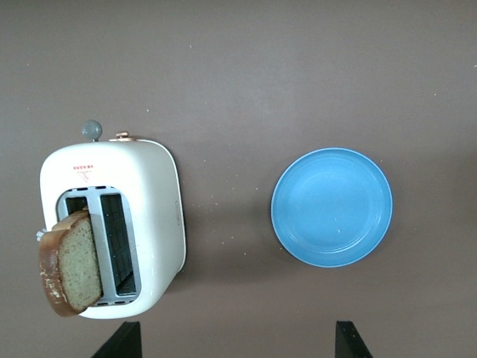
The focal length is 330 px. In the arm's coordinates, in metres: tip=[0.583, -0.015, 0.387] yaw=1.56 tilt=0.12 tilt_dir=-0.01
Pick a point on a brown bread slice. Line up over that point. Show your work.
Brown bread slice: pixel (67, 257)
Going straight down, the gripper lands at: (254, 193)
Offset right in the picture ≈ -0.194 m
Offset up in the picture ≈ -0.028 m
Picture right, in the arm's axes = (cos(yaw), sin(yaw)) = (cos(1.56), sin(1.56)) = (0.011, 1.000)
Picture up, in the arm's axes = (-sin(yaw), cos(yaw)) = (-1.000, 0.011)
Move = offset right * picture right + offset up * picture up = -0.194 * (0.011, 1.000) + (-0.028) * (-1.000, 0.011) = (0.026, -0.194) m
Target = tip + move = (0.583, -0.015) + (0.026, -0.194) = (0.609, -0.209) m
Distance to move = sqrt(0.026^2 + (-0.194)^2) = 0.196 m
Lined up before moving (within 0.02 m)? 0.196 >= 0.02, so no
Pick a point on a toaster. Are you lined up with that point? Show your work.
Toaster: pixel (122, 178)
Going straight down, the gripper lands at: (254, 193)
Offset right in the picture ≈ -0.151 m
Offset up in the picture ≈ 0.048 m
Picture right, in the arm's axes = (cos(yaw), sin(yaw)) = (cos(1.56), sin(1.56)) = (0.011, 1.000)
Picture up, in the arm's axes = (-sin(yaw), cos(yaw)) = (-1.000, 0.011)
Move = offset right * picture right + offset up * picture up = -0.151 * (0.011, 1.000) + 0.048 * (-1.000, 0.011) = (-0.050, -0.150) m
Target = tip + move = (0.583, -0.015) + (-0.050, -0.150) = (0.533, -0.165) m
Distance to move = sqrt((-0.050)^2 + (-0.150)^2) = 0.158 m
Lined up (within 0.02 m)? 0.158 >= 0.02, so no
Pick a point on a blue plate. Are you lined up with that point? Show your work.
Blue plate: pixel (332, 197)
Going straight down, the gripper lands at: (254, 193)
Offset right in the picture ≈ 0.130 m
Offset up in the picture ≈ -0.009 m
Picture right, in the arm's axes = (cos(yaw), sin(yaw)) = (cos(1.56), sin(1.56)) = (0.011, 1.000)
Picture up, in the arm's axes = (-sin(yaw), cos(yaw)) = (-1.000, 0.011)
Move = offset right * picture right + offset up * picture up = 0.130 * (0.011, 1.000) + (-0.009) * (-1.000, 0.011) = (0.010, 0.130) m
Target = tip + move = (0.583, -0.015) + (0.010, 0.130) = (0.593, 0.115) m
Distance to move = sqrt(0.010^2 + 0.130^2) = 0.130 m
Lined up (within 0.02 m)? 0.130 >= 0.02, so no
